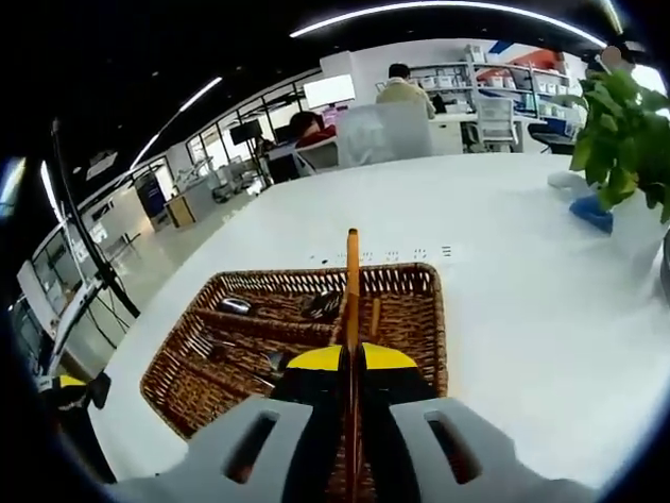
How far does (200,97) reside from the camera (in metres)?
3.23

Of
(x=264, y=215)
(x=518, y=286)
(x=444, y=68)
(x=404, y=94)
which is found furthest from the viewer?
(x=444, y=68)

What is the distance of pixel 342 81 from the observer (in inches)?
87.67

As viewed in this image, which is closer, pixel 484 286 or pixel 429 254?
pixel 484 286

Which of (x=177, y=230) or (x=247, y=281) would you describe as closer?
(x=247, y=281)

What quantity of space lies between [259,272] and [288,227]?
25.9 cm

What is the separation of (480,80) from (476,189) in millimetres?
4240

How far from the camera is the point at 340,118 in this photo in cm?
96.8

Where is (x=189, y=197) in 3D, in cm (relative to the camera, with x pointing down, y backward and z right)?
(-110.9, -393.4, -309.2)

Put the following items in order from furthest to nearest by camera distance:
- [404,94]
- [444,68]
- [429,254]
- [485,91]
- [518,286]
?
1. [444,68]
2. [485,91]
3. [404,94]
4. [429,254]
5. [518,286]

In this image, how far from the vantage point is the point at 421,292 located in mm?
258

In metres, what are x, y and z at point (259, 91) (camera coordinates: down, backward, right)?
(-3.828, -4.231, -1.903)

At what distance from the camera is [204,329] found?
305 mm

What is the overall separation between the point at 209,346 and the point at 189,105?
530.3 cm

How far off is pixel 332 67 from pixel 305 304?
4.96 metres

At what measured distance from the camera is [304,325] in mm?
220

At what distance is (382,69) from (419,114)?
3915 mm

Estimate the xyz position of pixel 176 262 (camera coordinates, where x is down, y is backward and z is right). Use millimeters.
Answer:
(177, -2794, -2404)

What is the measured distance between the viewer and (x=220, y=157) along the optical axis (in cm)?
501.4

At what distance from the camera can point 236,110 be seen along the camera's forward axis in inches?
174.68

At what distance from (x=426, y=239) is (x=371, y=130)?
0.78 metres

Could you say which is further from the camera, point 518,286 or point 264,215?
point 264,215

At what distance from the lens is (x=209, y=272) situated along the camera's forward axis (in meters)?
0.48
